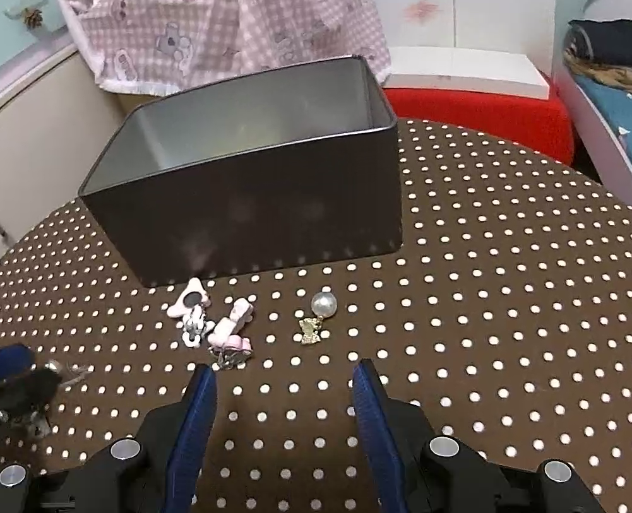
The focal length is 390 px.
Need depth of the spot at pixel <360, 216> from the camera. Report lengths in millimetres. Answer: That's 174 millimetres.
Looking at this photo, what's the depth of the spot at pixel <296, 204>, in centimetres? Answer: Around 16.7 centimetres.
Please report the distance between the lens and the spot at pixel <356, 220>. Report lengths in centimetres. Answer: 17.5 centimetres or so.
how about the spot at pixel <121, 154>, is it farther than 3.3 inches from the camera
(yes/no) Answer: Yes
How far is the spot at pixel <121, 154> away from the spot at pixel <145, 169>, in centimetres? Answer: Looks like 2.7 centimetres.
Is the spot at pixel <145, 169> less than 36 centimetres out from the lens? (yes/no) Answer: Yes
